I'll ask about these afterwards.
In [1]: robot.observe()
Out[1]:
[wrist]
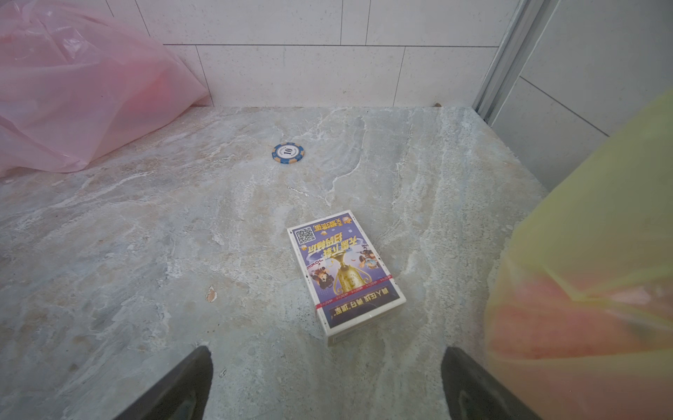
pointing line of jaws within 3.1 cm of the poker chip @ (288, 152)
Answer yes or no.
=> no
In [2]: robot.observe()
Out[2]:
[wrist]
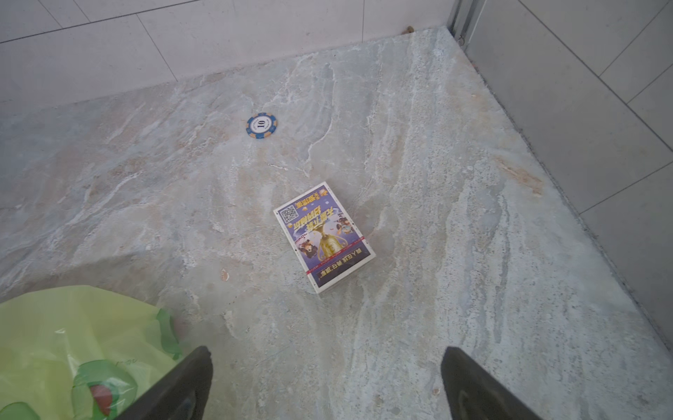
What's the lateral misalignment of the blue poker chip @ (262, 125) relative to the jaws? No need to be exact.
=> left by 9 cm
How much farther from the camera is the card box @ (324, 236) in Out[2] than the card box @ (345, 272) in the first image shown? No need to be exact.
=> 4 cm
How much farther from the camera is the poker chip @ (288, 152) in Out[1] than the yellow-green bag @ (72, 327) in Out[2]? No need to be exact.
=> 15 cm
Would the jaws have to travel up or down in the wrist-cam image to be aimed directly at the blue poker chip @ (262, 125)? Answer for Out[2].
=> up
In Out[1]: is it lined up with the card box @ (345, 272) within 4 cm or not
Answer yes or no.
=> yes
